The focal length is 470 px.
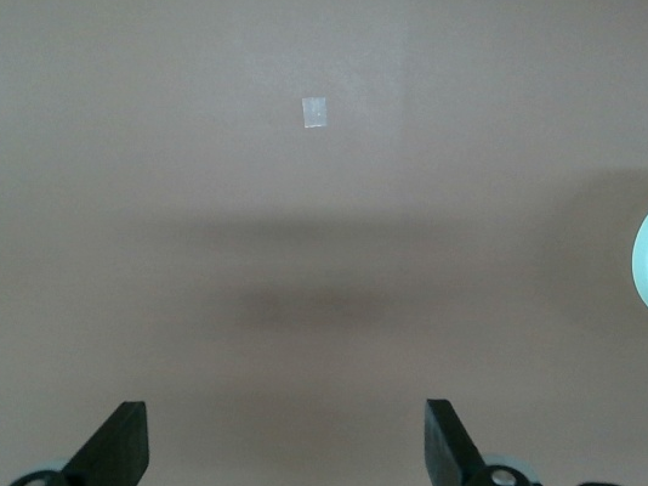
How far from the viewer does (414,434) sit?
568 millimetres

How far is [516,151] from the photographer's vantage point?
1.636ft

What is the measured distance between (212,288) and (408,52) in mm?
329

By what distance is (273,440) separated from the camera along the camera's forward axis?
1.872 feet

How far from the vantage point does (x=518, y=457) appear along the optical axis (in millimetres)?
574

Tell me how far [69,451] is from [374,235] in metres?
0.457

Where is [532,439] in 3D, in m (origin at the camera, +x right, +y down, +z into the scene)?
(0.249, 0.235, 0.569)

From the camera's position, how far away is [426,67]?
0.480 meters

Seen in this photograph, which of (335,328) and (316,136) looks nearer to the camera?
(316,136)

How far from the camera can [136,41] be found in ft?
1.557

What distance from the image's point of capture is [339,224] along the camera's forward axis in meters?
0.515

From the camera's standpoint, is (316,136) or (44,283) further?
(44,283)

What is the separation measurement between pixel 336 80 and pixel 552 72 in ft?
0.730

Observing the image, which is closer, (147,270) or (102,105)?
(102,105)

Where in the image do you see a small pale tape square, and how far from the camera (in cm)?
[316,113], 49.0 cm

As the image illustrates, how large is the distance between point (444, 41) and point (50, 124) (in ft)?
1.391

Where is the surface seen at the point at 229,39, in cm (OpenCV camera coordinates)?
(-9.7, -20.9, 47.4)

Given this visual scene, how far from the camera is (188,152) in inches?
19.64
